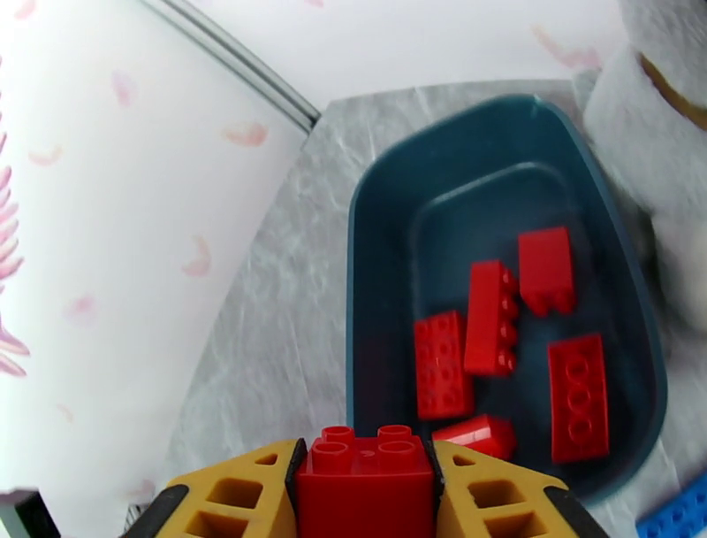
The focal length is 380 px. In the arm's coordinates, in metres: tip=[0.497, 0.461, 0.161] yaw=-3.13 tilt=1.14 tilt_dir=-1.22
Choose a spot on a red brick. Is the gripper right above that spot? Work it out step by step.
Red brick: at (368, 469)
Spot straight below the gripper: (371, 457)
Offset right in the picture ≈ 0.007 m
Offset up in the picture ≈ -0.004 m
Picture right, in the arm's axes = (cos(yaw), sin(yaw)) = (cos(-3.13), sin(-3.13)) = (-1.000, -0.012)
Picture up, in the arm's axes = (-sin(yaw), cos(yaw)) = (0.012, -1.000)
Move = offset right * picture right + offset up * picture up = 0.007 * (-1.000, -0.012) + (-0.004) * (0.012, -1.000) = (-0.007, 0.004) m
Goal = tip + move = (0.497, 0.461) + (-0.007, 0.004) = (0.490, 0.465) m
Distance to move = sqrt((-0.007)^2 + 0.004^2) = 0.008 m
Lined up (within 0.02 m)? 0.008 < 0.02, so yes
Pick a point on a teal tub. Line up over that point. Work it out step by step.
Teal tub: at (354, 265)
Spot straight below the gripper: (371, 457)
Offset right in the picture ≈ -0.065 m
Offset up in the picture ≈ 0.124 m
Picture right, in the arm's axes = (cos(yaw), sin(yaw)) = (cos(-3.13), sin(-3.13)) = (-1.000, -0.012)
Picture up, in the arm's axes = (-sin(yaw), cos(yaw)) = (0.012, -1.000)
Move = offset right * picture right + offset up * picture up = -0.065 * (-1.000, -0.012) + 0.124 * (0.012, -1.000) = (0.066, -0.123) m
Goal = tip + move = (0.497, 0.461) + (0.066, -0.123) = (0.563, 0.338) m
Distance to move = sqrt(0.066^2 + (-0.123)^2) = 0.140 m
Lined up before moving (within 0.02 m)? 0.140 >= 0.02, so no
